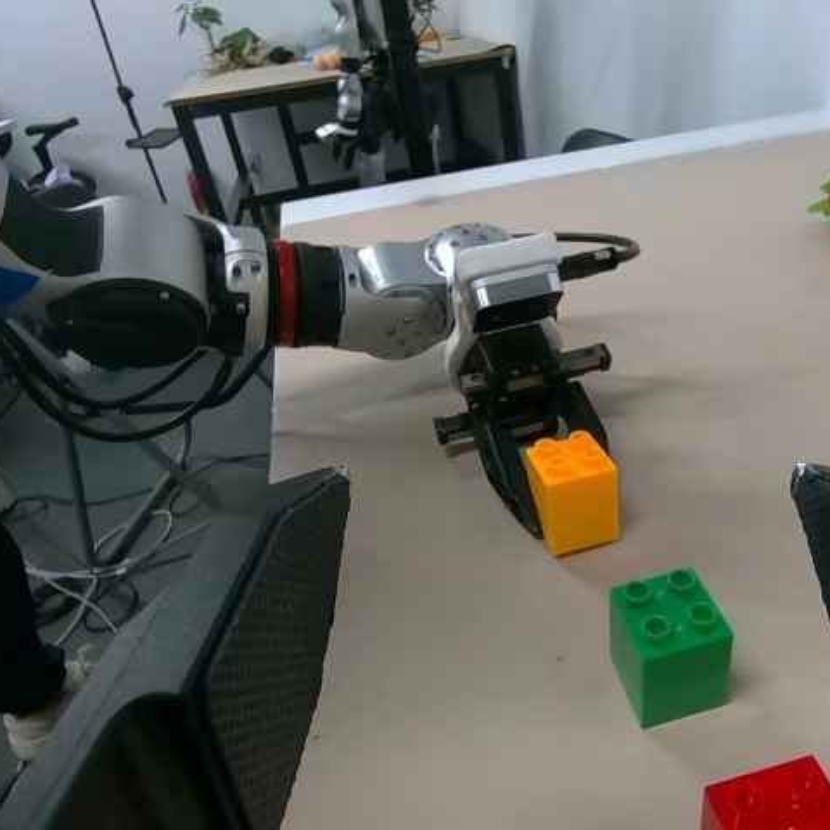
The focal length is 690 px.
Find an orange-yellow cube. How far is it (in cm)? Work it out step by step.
Pixel: (574, 476)
Edges: (563, 439), (592, 546)
Size in the image = sqrt((592 - 563)^2 + (546 - 439)^2) = 111 px
Real size ≈ 4.6 cm
Distance from the camera = focal length * real size / size in the image = 690 * 4.6 / 111 = 28.6 cm
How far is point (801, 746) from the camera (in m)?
0.209
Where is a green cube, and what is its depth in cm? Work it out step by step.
Pixel: (671, 632)
Edges: (651, 577), (692, 713)
Size in the image = sqrt((692 - 651)^2 + (713 - 577)^2) = 142 px
Real size ≈ 4.4 cm
Distance from the camera = focal length * real size / size in the image = 690 * 4.4 / 142 = 21.4 cm
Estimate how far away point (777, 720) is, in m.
0.217
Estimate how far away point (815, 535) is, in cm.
9.4
